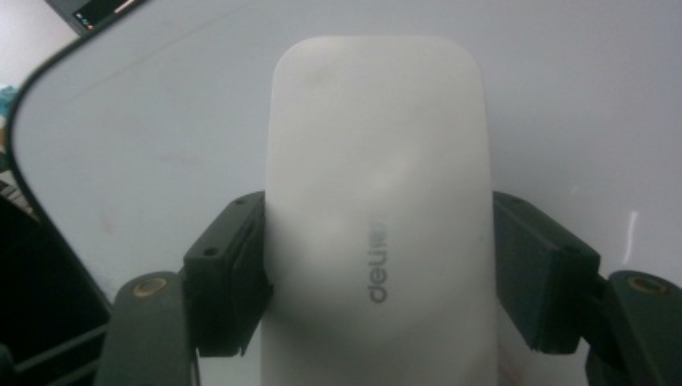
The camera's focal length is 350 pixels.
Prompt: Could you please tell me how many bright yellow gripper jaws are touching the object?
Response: Two jaws are touching it, but they are dark grey or black rather than bright yellow.

Prompt: I need to know which is nearer the camera, the point at 465,354 or the point at 160,26.
Response: The point at 465,354, I think.

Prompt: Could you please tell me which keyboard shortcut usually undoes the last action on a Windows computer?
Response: Ctrl+Z

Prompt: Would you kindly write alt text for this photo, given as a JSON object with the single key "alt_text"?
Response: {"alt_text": "A white Deli-branded object held between two dark gripper jaws above a pale surface."}

Prompt: Which has the larger distance to the camera, the point at 208,277 or the white Deli whiteboard eraser @ 378,209?
Response: The farther one is the white Deli whiteboard eraser @ 378,209.

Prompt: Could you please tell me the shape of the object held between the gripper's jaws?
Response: A rectangle with rounded corners

